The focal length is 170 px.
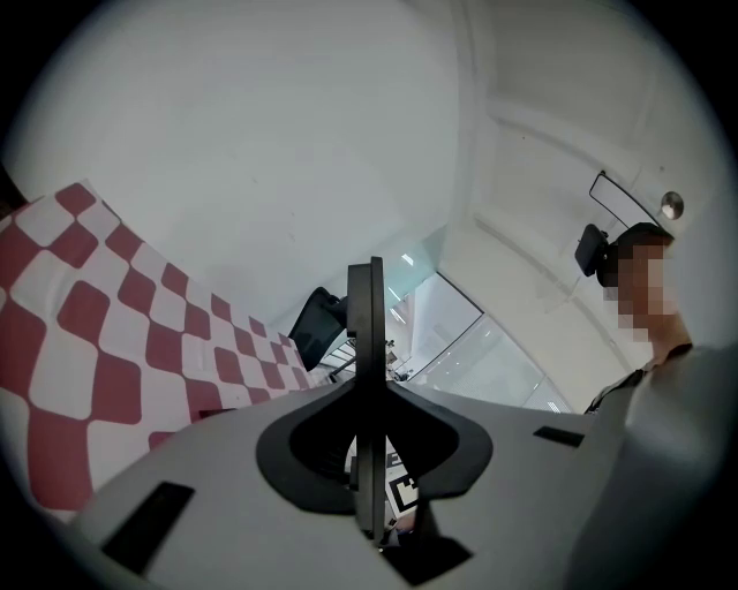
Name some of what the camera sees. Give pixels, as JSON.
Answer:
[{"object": "slim black telephone handset", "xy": [367, 335]}]

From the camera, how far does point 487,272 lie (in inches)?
85.66

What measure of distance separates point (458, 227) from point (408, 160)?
1.725m

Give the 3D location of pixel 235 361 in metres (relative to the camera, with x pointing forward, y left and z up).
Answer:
(0.320, 0.296, -0.147)

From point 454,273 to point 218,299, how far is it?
2.528 m

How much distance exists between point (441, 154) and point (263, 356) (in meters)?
1.686

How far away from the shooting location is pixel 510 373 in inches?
63.04

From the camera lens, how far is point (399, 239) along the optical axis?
151.6 centimetres

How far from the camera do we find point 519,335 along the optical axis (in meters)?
1.723

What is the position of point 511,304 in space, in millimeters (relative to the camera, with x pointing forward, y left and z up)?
(1904, -1870, -118)

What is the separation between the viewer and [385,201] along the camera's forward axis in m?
1.160

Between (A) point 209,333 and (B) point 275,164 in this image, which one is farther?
(B) point 275,164

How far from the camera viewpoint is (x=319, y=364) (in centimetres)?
292.4

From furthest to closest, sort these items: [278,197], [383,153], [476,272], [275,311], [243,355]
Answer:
[476,272], [275,311], [383,153], [278,197], [243,355]

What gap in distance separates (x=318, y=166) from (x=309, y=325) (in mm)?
911

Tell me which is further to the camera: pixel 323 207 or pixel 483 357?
pixel 483 357

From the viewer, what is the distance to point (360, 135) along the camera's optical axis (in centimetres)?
74.5

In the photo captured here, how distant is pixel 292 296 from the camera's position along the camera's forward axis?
128.2 centimetres
